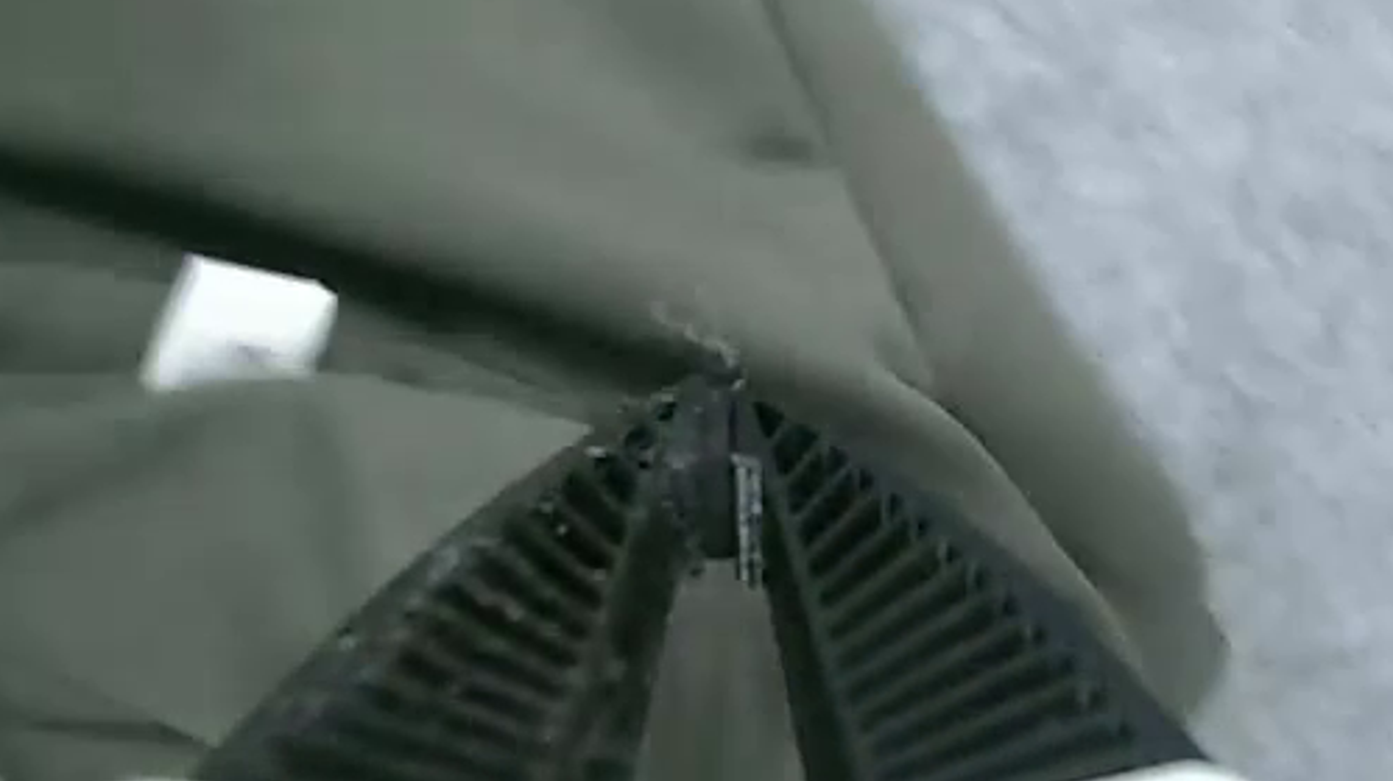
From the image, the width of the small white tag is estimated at 0.5 in.
